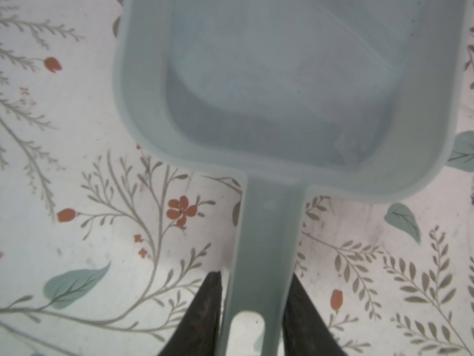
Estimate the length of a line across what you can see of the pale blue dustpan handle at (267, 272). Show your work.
True size ≈ 2.2 cm
Edge pixels: (232, 266), (291, 277)
Apparent size = sqrt((291 - 232)^2 + (277 - 266)^2) = 60 px
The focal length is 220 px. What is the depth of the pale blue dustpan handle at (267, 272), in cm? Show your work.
Depth = focal length * true size / apparent size = 220 * 2.2 / 60 = 8.1 cm
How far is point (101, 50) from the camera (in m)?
0.096
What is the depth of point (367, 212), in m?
0.104
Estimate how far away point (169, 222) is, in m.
0.102
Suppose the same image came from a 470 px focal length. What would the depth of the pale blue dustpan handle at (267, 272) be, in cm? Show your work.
Depth = focal length * true size / apparent size = 470 * 2.2 / 60 = 17.2 cm
